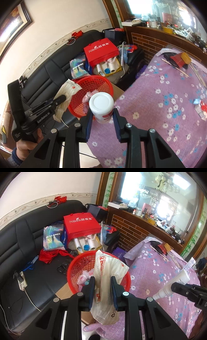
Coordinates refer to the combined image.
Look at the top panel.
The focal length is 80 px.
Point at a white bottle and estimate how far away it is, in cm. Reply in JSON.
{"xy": [101, 104], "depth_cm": 9.6}
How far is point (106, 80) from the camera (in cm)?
33.1
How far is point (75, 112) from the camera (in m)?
0.303
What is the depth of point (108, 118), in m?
0.111
